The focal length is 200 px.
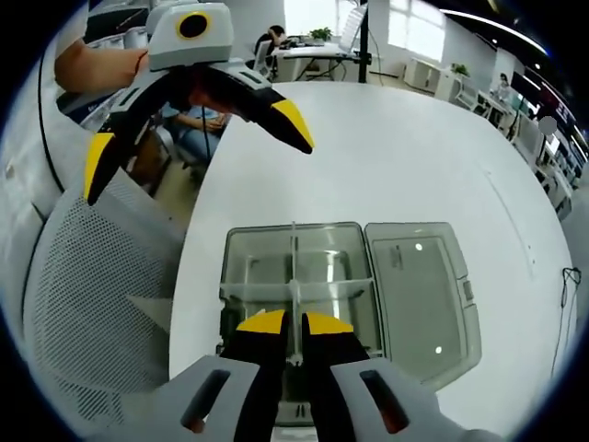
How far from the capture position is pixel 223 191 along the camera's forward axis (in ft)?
0.831

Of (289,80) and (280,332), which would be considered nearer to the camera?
(280,332)

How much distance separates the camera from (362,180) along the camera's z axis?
0.825 ft

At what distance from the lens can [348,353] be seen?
6.4 centimetres

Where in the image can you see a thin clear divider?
(299,267)

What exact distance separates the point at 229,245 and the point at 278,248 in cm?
4.9

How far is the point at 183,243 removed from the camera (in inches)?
8.63

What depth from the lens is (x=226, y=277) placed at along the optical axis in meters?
0.141

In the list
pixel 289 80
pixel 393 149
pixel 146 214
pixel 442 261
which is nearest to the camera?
pixel 442 261

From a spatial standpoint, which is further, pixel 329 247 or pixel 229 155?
pixel 229 155

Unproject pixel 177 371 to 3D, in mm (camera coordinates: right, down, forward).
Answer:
(-119, 147, 127)

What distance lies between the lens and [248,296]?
156mm

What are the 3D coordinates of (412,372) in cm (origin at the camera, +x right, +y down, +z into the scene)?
(9.6, 12.0, 10.2)

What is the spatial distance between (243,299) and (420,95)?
857mm

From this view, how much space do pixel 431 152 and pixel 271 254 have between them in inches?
13.75

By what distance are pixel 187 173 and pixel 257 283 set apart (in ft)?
5.204

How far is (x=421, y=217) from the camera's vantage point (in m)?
0.212

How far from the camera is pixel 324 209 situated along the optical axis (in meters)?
0.226
